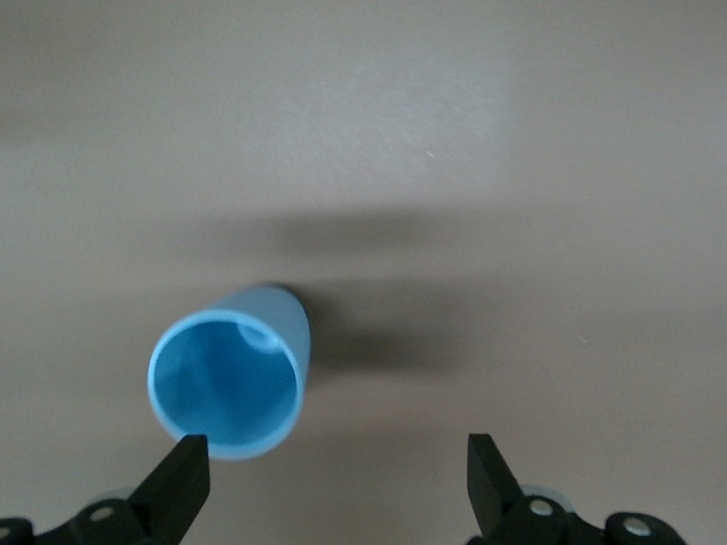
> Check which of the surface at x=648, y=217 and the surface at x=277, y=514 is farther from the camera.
The surface at x=277, y=514, it's more distant.
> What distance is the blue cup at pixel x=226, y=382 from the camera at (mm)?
Estimated at 290 mm.
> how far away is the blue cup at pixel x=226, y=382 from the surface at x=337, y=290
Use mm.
About 98 mm.
